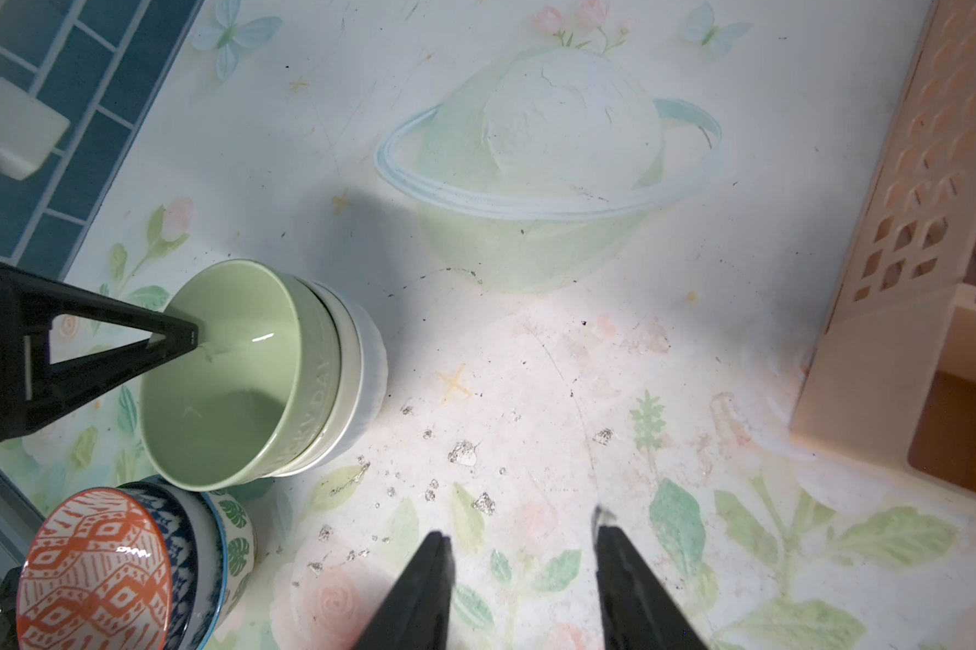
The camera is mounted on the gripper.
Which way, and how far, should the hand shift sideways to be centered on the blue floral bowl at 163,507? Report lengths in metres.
0.219 m left
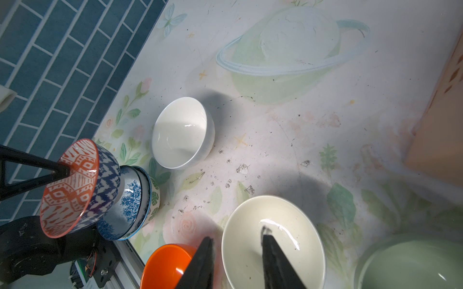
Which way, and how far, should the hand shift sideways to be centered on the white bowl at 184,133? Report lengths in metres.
0.099 m left
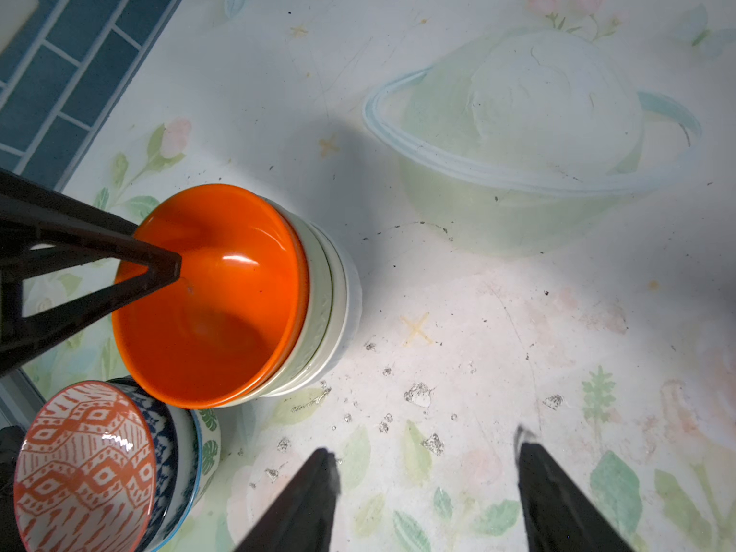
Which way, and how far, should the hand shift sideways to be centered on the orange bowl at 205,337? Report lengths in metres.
0.135 m left
